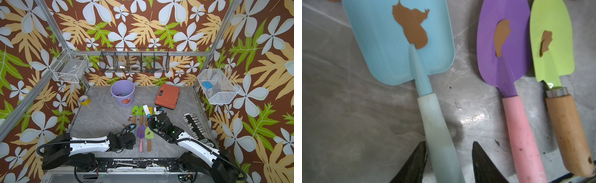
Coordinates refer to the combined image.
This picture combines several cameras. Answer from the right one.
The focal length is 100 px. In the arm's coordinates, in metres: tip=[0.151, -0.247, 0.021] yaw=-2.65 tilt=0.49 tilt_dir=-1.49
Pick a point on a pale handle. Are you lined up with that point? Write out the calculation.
Pale handle: pixel (437, 126)
Where the gripper would land: (448, 148)
Error right in the picture ≈ -0.011 m
Error up in the picture ≈ 0.023 m
Picture right, in the arm's axes = (cos(yaw), sin(yaw)) = (cos(-2.65), sin(-2.65)) = (-0.882, -0.472)
Picture up, in the arm's axes = (-sin(yaw), cos(yaw)) = (0.472, -0.882)
Move = error right × picture right + error up × picture up = -0.011 × (-0.882, -0.472) + 0.023 × (0.472, -0.882) = (0.021, -0.015) m
Target = tip + move = (0.151, -0.247) + (0.021, -0.015) = (0.172, -0.262) m
Distance to move = √(0.021² + (-0.015)²) = 0.026 m
Lined up (within 0.02 m)? 0.026 ≥ 0.02, so no
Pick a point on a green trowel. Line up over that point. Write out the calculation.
Green trowel: pixel (552, 39)
Where the gripper would land: (448, 148)
Error right in the picture ≈ 0.127 m
Error up in the picture ≈ 0.106 m
Picture right, in the arm's axes = (cos(yaw), sin(yaw)) = (cos(-2.65), sin(-2.65)) = (-0.882, -0.472)
Picture up, in the arm's axes = (-sin(yaw), cos(yaw)) = (0.472, -0.882)
Move = error right × picture right + error up × picture up = 0.127 × (-0.882, -0.472) + 0.106 × (0.472, -0.882) = (-0.062, -0.153) m
Target = tip + move = (0.151, -0.247) + (-0.062, -0.153) = (0.089, -0.400) m
Distance to move = √((-0.062)² + (-0.153)²) = 0.165 m
Lined up to begin with (within 0.02 m)? 0.165 ≥ 0.02, so no
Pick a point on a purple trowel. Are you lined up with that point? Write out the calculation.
Purple trowel: pixel (503, 47)
Where the gripper would land: (448, 148)
Error right in the picture ≈ 0.063 m
Error up in the picture ≈ 0.094 m
Picture right, in the arm's axes = (cos(yaw), sin(yaw)) = (cos(-2.65), sin(-2.65)) = (-0.882, -0.472)
Picture up, in the arm's axes = (-sin(yaw), cos(yaw)) = (0.472, -0.882)
Move = error right × picture right + error up × picture up = 0.063 × (-0.882, -0.472) + 0.094 × (0.472, -0.882) = (-0.011, -0.113) m
Target = tip + move = (0.151, -0.247) + (-0.011, -0.113) = (0.140, -0.360) m
Distance to move = √((-0.011)² + (-0.113)²) = 0.114 m
Lined up (within 0.02 m)? 0.114 ≥ 0.02, so no
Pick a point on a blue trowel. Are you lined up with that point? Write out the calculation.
Blue trowel: pixel (403, 47)
Where the gripper would land: (448, 148)
Error right in the picture ≈ -0.039 m
Error up in the picture ≈ 0.087 m
Picture right, in the arm's axes = (cos(yaw), sin(yaw)) = (cos(-2.65), sin(-2.65)) = (-0.882, -0.472)
Picture up, in the arm's axes = (-sin(yaw), cos(yaw)) = (0.472, -0.882)
Move = error right × picture right + error up × picture up = -0.039 × (-0.882, -0.472) + 0.087 × (0.472, -0.882) = (0.075, -0.058) m
Target = tip + move = (0.151, -0.247) + (0.075, -0.058) = (0.226, -0.305) m
Distance to move = √(0.075² + (-0.058)²) = 0.095 m
Lined up (within 0.02 m)? 0.095 ≥ 0.02, so no
